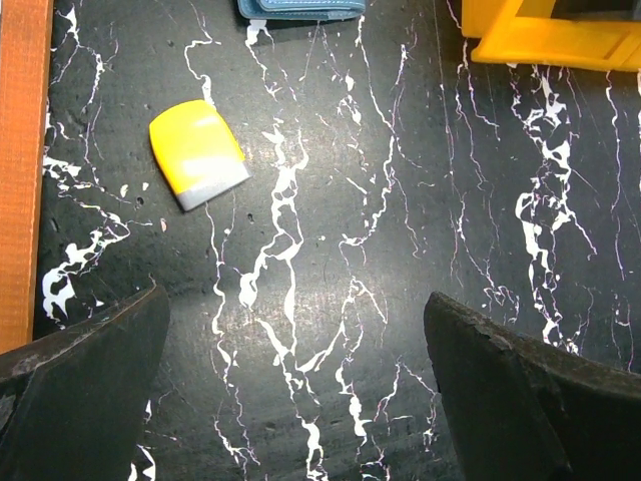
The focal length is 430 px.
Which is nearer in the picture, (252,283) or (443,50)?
(252,283)

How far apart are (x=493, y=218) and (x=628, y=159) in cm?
14.4

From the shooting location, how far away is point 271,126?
0.266m

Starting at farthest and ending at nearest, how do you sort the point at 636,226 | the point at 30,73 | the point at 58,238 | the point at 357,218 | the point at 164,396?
the point at 636,226, the point at 357,218, the point at 164,396, the point at 58,238, the point at 30,73

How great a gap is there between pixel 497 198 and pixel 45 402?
0.313 metres

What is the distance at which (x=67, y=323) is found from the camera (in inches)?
9.14

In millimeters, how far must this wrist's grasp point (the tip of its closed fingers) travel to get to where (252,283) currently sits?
122

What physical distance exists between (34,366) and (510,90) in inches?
13.39

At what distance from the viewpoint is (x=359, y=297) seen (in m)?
0.291

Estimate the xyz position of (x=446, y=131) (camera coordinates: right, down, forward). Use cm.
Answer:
(8.8, -7.6, 30.7)

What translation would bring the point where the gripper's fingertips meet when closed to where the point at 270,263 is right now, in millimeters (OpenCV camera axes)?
(-21, -5, 121)

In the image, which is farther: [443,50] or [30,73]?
[443,50]

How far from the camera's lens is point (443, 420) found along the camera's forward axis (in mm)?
319

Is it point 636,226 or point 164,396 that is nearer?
point 164,396

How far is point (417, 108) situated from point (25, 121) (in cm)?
23.2

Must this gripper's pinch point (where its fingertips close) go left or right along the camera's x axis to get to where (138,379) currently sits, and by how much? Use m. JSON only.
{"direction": "left", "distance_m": 0.042}

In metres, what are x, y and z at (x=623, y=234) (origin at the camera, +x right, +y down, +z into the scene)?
(0.252, -0.005, 0.369)

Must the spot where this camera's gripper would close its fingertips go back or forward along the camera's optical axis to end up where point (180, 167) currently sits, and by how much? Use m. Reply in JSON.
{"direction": "forward", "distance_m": 0.079}

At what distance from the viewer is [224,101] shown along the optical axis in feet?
0.839

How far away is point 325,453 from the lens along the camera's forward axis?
0.288 metres

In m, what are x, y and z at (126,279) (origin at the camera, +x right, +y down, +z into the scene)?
(-0.111, 0.022, 0.242)

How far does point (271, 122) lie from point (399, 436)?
23.1 centimetres

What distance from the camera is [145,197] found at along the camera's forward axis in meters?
0.243

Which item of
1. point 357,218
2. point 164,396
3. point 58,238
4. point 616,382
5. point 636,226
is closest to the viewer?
point 616,382

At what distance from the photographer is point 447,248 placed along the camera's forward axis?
1.025 ft

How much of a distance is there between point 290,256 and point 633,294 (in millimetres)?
305

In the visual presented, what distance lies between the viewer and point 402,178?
0.976 feet
